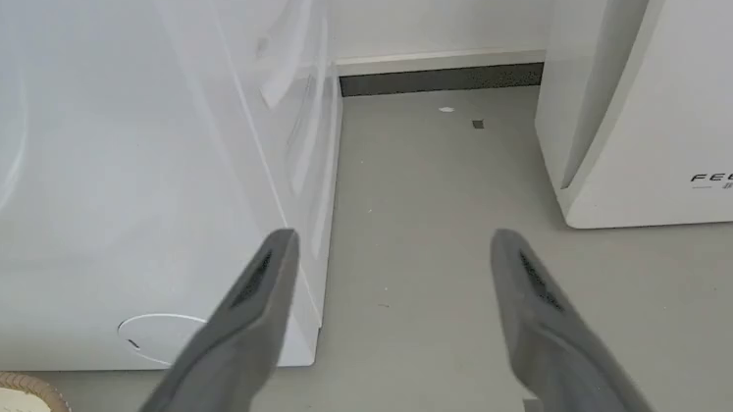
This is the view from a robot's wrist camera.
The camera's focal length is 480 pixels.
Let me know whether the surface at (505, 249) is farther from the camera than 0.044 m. yep
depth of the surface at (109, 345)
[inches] The surface at (109, 345) sits about 18.6 in away.
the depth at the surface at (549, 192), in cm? 65.9 cm, roughly.
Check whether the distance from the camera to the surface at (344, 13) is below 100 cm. yep
